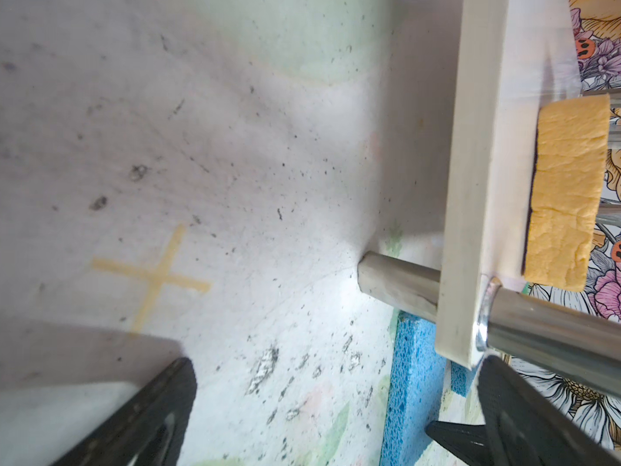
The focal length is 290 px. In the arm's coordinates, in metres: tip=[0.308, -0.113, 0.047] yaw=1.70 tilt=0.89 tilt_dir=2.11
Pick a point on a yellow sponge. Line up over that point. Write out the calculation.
Yellow sponge: at (573, 123)
Going straight down, the gripper lands at: (264, 331)
Offset right in the picture ≈ 0.151 m
Offset up in the picture ≈ 0.084 m
Picture right, in the arm's axes = (cos(yaw), sin(yaw)) = (cos(1.70), sin(1.70)) = (-0.129, 0.992)
Picture up, in the arm's axes = (-sin(yaw), cos(yaw)) = (-0.992, -0.129)
Move = offset right * picture right + offset up * picture up = 0.151 * (-0.129, 0.992) + 0.084 * (-0.992, -0.129) = (-0.103, 0.139) m
Goal = tip + move = (0.308, -0.113) + (-0.103, 0.139) = (0.205, 0.026) m
Length of the move = sqrt((-0.103)^2 + 0.139^2) = 0.173 m
Lined up before the move (within 0.02 m)? 0.173 >= 0.02, so no
